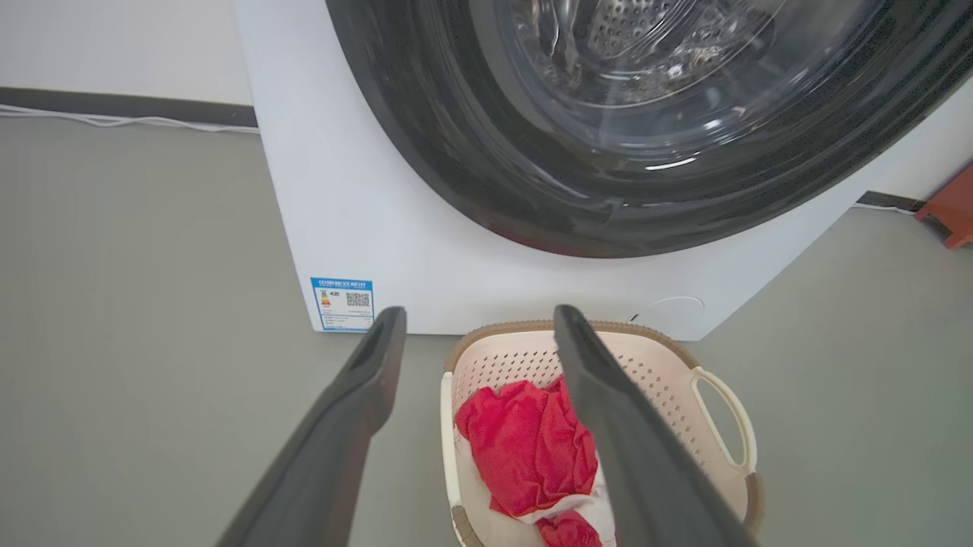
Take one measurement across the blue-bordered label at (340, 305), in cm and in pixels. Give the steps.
Real size ≈ 6.8 cm
Edge pixels: (317, 305), (373, 305)
Size in the image = 373 - 317 = 56 px
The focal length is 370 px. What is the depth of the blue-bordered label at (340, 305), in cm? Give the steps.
Distance = focal length × real size / size in the image = 370 × 6.8 / 56 = 44.9 cm
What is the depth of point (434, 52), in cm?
24.1
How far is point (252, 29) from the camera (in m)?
0.24
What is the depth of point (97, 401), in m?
0.41
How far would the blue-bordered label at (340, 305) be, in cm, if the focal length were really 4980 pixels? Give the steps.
Distance = focal length × real size / size in the image = 4980 × 6.8 / 56 = 604.7 cm
